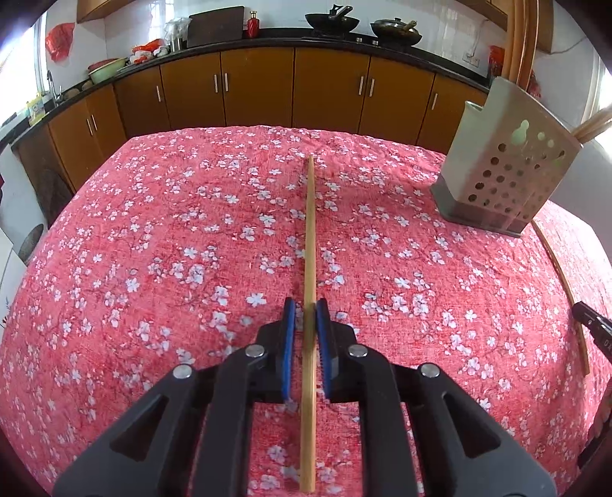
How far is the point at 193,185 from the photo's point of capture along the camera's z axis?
0.638 ft

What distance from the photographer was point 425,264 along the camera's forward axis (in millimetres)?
155

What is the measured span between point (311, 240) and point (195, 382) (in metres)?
0.114

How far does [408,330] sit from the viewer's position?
4.86 inches

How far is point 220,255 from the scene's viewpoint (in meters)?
0.148

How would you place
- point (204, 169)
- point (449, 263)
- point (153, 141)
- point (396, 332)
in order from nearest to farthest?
point (396, 332) < point (449, 263) < point (204, 169) < point (153, 141)

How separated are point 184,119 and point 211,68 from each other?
35.4cm

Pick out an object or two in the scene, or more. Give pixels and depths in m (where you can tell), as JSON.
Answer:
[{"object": "bamboo chopstick", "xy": [311, 244], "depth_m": 0.154}, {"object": "red cloth", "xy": [152, 249], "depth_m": 0.146}, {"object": "perforated metal utensil holder", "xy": [508, 179]}]

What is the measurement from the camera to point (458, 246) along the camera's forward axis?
0.555 feet

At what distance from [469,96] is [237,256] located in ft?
4.997

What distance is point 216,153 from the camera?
0.232 m

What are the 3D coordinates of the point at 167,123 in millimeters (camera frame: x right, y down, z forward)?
(-824, -756, 1086)

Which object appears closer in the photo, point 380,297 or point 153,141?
point 380,297

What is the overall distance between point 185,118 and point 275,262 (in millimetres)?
1382

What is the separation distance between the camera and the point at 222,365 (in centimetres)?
6.8

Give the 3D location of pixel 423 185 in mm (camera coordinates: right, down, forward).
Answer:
(125, -68, 220)

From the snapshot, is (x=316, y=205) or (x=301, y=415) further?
(x=316, y=205)

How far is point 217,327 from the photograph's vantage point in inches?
4.64
